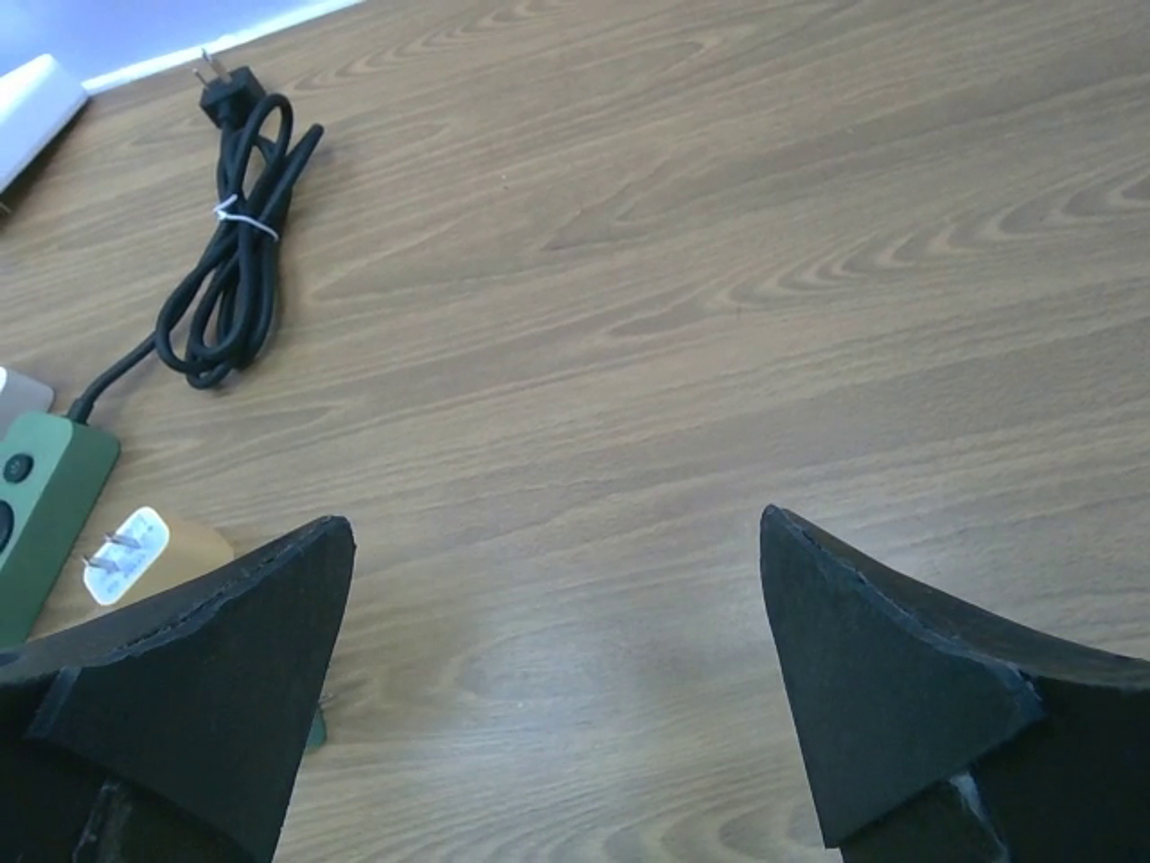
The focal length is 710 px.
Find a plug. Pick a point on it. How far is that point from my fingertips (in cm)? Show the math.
Where the fingertips would meet: at (553, 528), depth ~ 14.9 cm
Plug: at (229, 97), depth ~ 43.7 cm
Forward = object depth - fingertip depth = 43.7 - 14.9 = 28.8 cm
Right of the fingertips ~ -21.2 cm
Down from the fingertips ~ -23.0 cm
Distance = sqrt(forward**2 + right**2 + down**2) = sqrt(28.8**2 + (-21.2)**2 + (-23.0)**2) = 42.5 cm
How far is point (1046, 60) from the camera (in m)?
0.333
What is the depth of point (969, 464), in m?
0.273
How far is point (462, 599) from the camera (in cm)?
30.3
